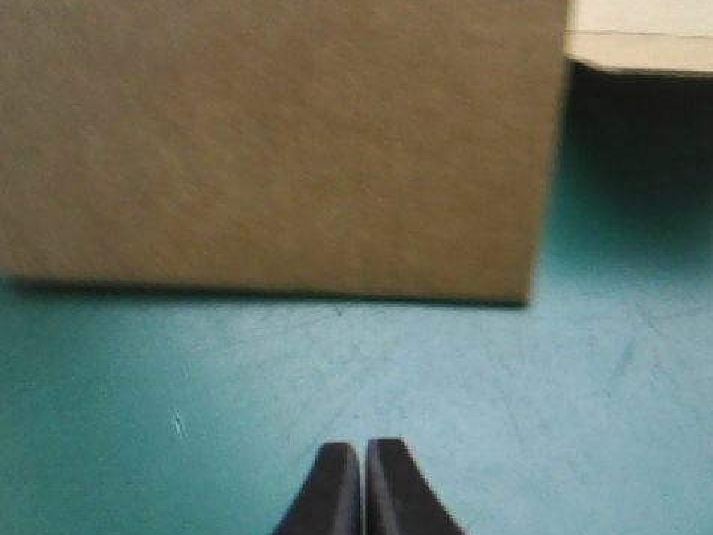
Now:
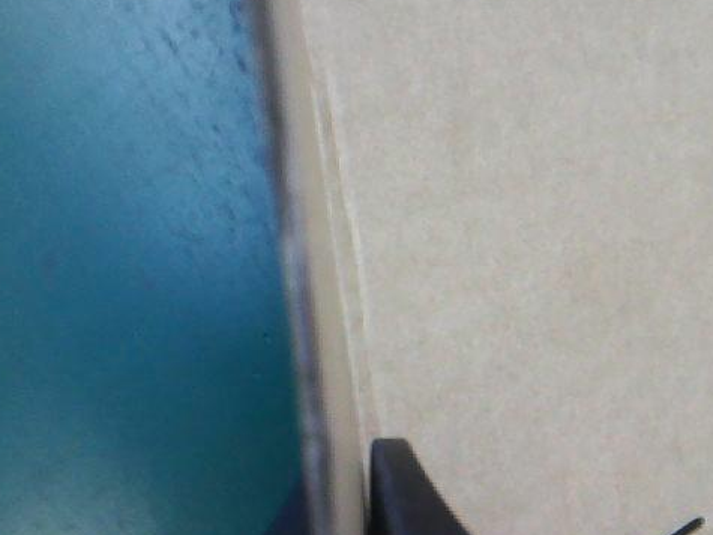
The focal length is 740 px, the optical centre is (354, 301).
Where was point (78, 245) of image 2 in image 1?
out of view
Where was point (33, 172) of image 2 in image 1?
out of view
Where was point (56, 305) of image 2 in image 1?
out of view
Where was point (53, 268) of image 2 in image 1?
out of view
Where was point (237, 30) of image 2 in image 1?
out of view
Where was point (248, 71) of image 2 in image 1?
out of view
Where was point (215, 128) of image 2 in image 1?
out of view
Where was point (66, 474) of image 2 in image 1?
out of view
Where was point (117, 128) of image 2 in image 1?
out of view
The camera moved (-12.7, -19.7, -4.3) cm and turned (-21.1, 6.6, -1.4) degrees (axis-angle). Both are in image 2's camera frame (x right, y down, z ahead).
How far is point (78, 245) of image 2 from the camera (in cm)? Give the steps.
In image 1: out of view, so can't triangulate
Depth by eye: about 26.6 cm
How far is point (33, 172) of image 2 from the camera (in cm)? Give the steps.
In image 1: out of view, so can't triangulate
Depth by eye: about 26.4 cm
